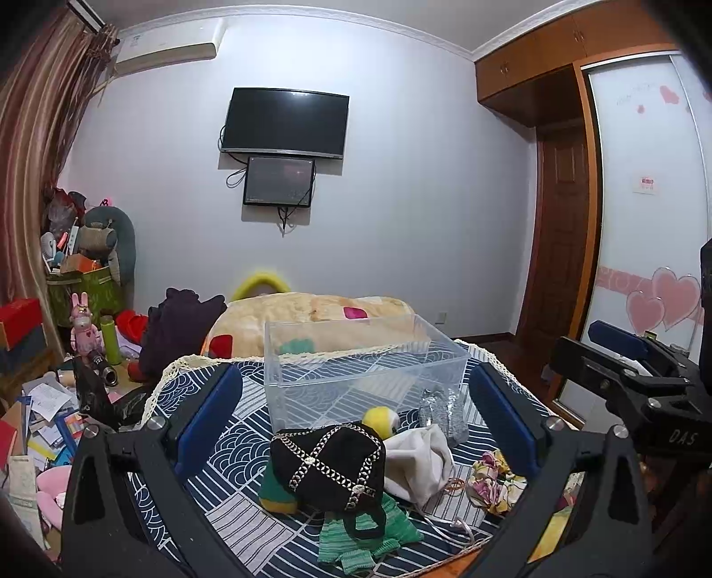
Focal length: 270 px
In the comparison between pixel (370,54) and pixel (476,319), the closer to the camera is pixel (370,54).
From pixel (476,319) to pixel (370,54) it is 2.22 m.
The scene depth at pixel (216,360) is 0.42 m.
Out of pixel (180,151) and pixel (461,230), closest to the camera is pixel (180,151).
The direct distance between pixel (399,206) and pixel (216,360) works out to 1.55 m.
The camera is separated from pixel (399,206) by 1.72 m.
